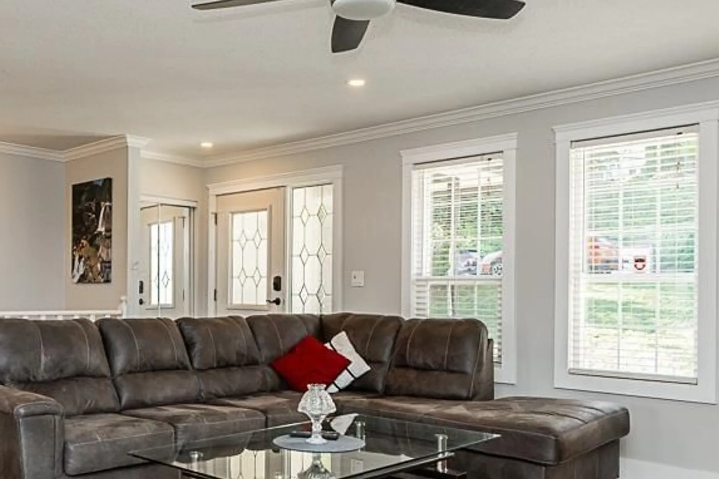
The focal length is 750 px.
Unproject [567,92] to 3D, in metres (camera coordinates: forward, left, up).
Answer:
(5.21, -1.31, 0.93)

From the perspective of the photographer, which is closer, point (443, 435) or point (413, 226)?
point (443, 435)

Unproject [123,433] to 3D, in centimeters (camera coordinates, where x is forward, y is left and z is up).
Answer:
(346, 114, -94)

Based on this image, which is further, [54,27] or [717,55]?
[717,55]

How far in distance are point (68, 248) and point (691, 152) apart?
5258 mm

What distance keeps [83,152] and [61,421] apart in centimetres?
409

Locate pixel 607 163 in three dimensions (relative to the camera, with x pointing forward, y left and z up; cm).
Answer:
(511, -154, 47)

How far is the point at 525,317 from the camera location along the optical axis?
5361mm

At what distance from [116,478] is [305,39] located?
8.06 ft

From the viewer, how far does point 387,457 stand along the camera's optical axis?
3.12 meters

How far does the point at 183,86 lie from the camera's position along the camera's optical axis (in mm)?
4884

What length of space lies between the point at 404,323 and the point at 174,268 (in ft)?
9.83

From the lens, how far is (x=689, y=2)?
3.73 m

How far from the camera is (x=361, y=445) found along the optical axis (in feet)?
10.6

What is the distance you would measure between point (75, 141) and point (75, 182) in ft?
1.91

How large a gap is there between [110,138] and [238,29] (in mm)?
3040

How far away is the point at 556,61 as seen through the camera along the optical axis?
15.1ft

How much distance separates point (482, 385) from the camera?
4943mm

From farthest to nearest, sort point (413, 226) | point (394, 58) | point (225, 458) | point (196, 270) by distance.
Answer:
point (196, 270), point (413, 226), point (394, 58), point (225, 458)

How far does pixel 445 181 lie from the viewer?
5.89m

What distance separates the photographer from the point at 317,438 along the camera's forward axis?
127 inches

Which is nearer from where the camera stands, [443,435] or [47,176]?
[443,435]

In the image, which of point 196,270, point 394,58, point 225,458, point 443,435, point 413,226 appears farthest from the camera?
point 196,270
